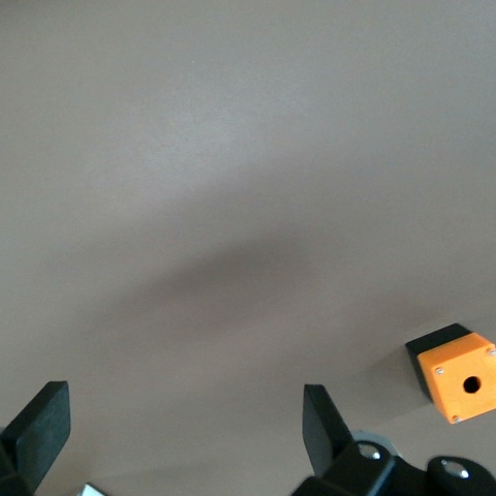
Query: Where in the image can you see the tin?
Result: This photo doesn't show any tin.
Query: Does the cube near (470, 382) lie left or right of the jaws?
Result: Right.
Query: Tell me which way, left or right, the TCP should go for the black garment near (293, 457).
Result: I can't see the black garment here.
